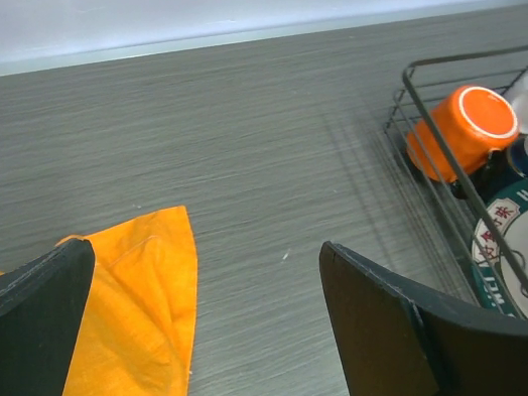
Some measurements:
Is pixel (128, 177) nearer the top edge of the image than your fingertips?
yes
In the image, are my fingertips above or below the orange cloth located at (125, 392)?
above
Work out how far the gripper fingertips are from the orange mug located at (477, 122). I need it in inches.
approximately 16.1 in
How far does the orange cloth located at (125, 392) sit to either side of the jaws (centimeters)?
left 6.1 cm
